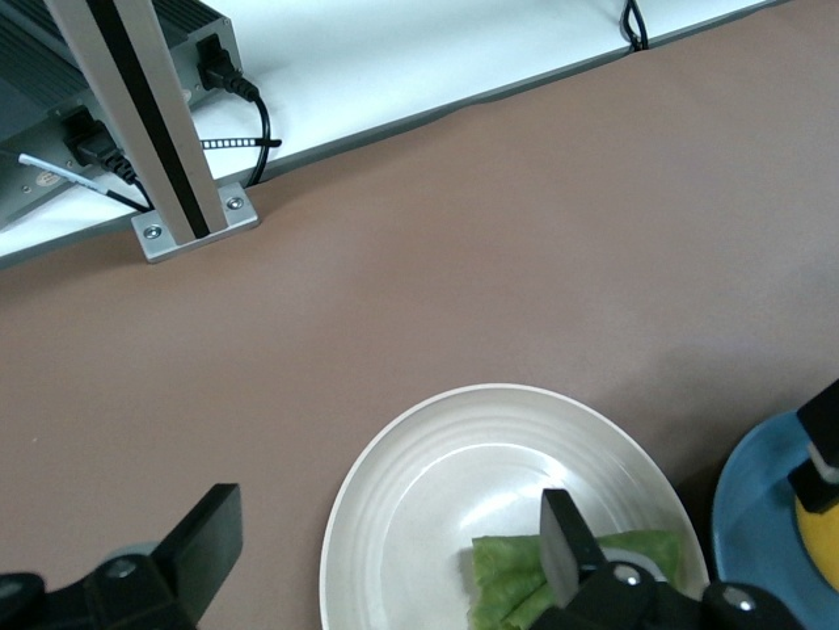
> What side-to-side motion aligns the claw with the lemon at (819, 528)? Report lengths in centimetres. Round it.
I'd say 23 cm right.
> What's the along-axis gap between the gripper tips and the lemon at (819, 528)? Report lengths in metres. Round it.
About 0.11 m, forward only.
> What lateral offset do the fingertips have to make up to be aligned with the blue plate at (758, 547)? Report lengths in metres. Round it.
Looks like 0.20 m right.
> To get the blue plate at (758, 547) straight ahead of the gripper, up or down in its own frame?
Go down.
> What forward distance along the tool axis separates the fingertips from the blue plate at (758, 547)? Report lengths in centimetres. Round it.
Still 12 cm.
